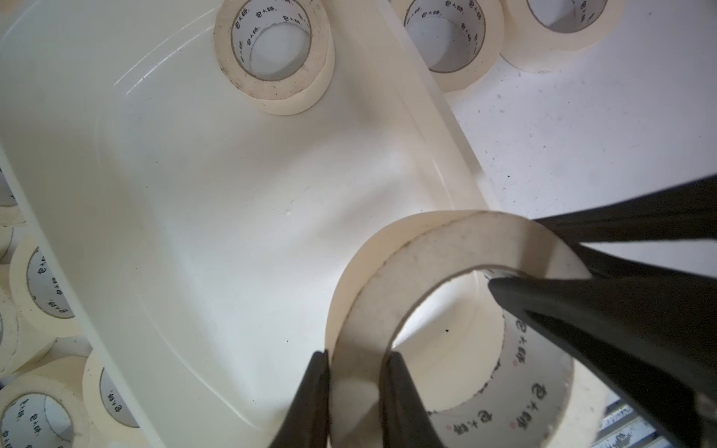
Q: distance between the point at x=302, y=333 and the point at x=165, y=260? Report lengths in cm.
~17.2 centimetres

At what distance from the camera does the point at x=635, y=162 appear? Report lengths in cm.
~27.2 centimetres

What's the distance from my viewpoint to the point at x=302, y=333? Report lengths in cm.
~28.3 centimetres

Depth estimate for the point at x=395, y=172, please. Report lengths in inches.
~10.9 inches

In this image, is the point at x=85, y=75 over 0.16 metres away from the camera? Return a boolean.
true

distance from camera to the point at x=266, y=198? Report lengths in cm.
~28.3 centimetres

